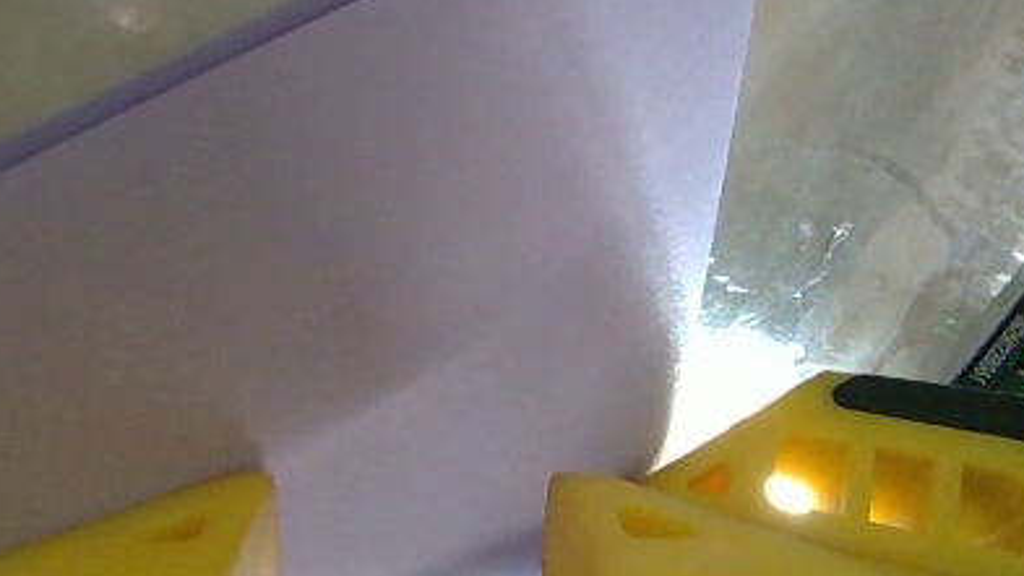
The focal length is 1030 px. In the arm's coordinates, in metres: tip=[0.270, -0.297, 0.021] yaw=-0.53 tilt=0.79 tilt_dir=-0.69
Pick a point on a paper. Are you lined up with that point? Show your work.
Paper: pixel (366, 217)
Going straight down, the gripper lands at: (335, 458)
Offset right in the picture ≈ 0.004 m
Offset up in the picture ≈ 0.027 m
Picture right, in the arm's axes = (cos(yaw), sin(yaw)) = (cos(-0.53), sin(-0.53)) = (0.863, -0.506)
Picture up, in the arm's axes = (-sin(yaw), cos(yaw)) = (0.506, 0.863)
Move = offset right × picture right + offset up × picture up = 0.004 × (0.863, -0.506) + 0.027 × (0.506, 0.863) = (0.017, 0.021) m
New position = tip + move = (0.270, -0.297) + (0.017, 0.021) = (0.287, -0.276) m
Distance to move = √(0.017² + 0.021²) = 0.027 m
Lined up (within 0.02 m)? 0.027 ≥ 0.02, so no
